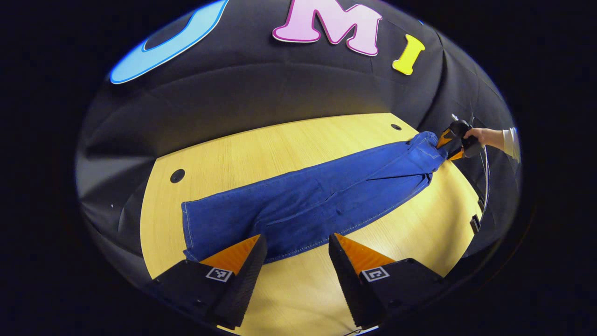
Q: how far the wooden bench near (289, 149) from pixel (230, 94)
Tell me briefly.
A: Roughly 232 mm.
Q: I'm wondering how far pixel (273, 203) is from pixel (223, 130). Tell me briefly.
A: 310 mm
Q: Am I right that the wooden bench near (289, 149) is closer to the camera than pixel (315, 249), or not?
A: nope
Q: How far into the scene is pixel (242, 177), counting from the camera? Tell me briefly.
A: Around 329 mm.
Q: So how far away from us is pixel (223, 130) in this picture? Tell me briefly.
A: Approximately 408 mm.
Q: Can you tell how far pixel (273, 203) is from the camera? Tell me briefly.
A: Maybe 282 mm.
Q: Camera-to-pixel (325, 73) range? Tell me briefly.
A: 335 mm, roughly.
